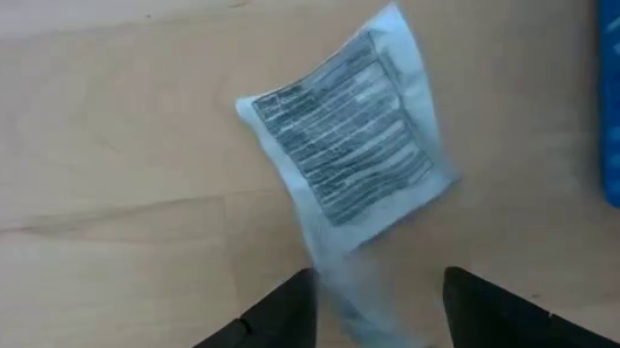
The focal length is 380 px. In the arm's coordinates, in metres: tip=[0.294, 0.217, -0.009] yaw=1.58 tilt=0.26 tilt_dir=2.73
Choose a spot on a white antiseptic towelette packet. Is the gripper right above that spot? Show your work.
White antiseptic towelette packet: at (346, 129)
Where the gripper would land: (377, 280)
Gap right in the picture ≈ -0.010 m
Gap up in the picture ≈ 0.042 m
Picture right, in the arm's axes = (cos(yaw), sin(yaw)) = (cos(1.58), sin(1.58)) = (-0.009, 1.000)
Picture up, in the arm's axes = (-sin(yaw), cos(yaw)) = (-1.000, -0.009)
Move = gap right × picture right + gap up × picture up = -0.010 × (-0.009, 1.000) + 0.042 × (-1.000, -0.009) = (-0.042, -0.010) m
Target = tip + move = (0.294, 0.217) + (-0.042, -0.010) = (0.252, 0.207) m
Length of the move = √((-0.042)² + (-0.010)²) = 0.043 m
Lined up (within 0.02 m)? 0.043 ≥ 0.02, so no
